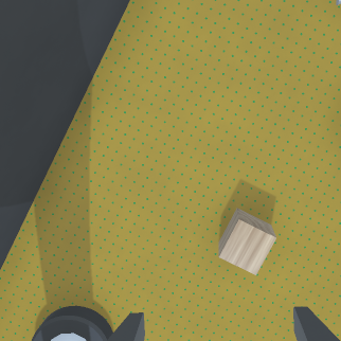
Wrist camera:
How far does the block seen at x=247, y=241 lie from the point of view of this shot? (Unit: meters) About 0.373 m from the camera.
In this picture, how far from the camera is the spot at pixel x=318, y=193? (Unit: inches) Roughly 15.3 in.
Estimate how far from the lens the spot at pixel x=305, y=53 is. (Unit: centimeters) About 35.8 cm.
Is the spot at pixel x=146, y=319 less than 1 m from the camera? Yes
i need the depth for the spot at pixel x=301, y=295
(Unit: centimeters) Somewhere near 41.7 cm.
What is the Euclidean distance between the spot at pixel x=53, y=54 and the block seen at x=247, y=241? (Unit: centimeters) Close to 25.1 cm.
